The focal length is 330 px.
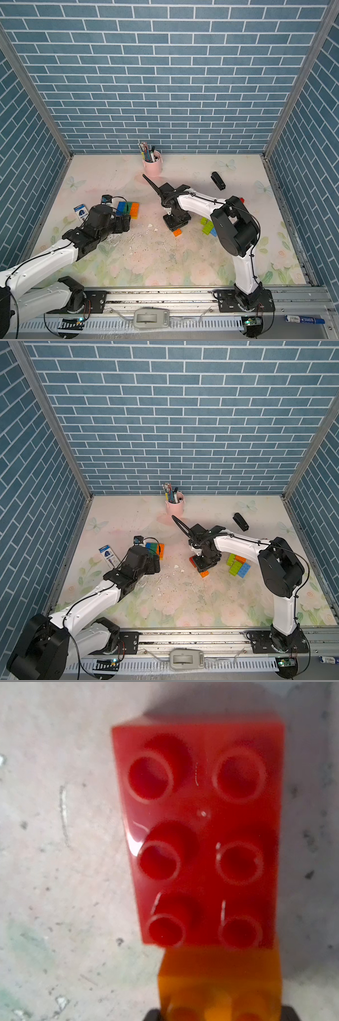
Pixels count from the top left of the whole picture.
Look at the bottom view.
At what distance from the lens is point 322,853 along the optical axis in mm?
84

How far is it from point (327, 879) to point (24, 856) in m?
0.087

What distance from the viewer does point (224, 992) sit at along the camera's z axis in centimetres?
8.2

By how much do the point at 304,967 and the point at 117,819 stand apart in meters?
0.070

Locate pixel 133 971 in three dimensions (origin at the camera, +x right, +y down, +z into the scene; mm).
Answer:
(-11, 37, 116)

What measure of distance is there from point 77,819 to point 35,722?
2.5 cm

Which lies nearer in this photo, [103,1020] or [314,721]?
[314,721]

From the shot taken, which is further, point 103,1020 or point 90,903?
point 103,1020

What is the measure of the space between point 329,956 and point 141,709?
8.4cm

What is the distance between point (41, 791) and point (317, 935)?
8.7cm

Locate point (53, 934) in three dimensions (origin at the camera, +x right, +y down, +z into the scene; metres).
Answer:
(-0.037, 0.025, 0.116)

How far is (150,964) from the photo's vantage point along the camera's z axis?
0.371ft

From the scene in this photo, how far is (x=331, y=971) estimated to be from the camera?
0.325 ft

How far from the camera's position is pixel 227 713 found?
0.245 feet

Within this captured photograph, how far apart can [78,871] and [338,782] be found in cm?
7.5

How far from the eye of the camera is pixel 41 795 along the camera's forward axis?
95 millimetres

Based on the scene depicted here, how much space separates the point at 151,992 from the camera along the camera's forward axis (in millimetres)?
118

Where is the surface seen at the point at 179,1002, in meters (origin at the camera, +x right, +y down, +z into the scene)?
(0.003, 0.034, 0.084)

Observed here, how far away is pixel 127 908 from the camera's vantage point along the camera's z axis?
10.5 cm

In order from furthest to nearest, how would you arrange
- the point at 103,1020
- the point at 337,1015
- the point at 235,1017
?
the point at 103,1020 → the point at 337,1015 → the point at 235,1017

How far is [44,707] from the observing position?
84 mm

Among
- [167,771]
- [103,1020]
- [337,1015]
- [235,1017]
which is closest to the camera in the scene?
[167,771]

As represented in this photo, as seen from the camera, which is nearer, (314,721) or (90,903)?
(314,721)
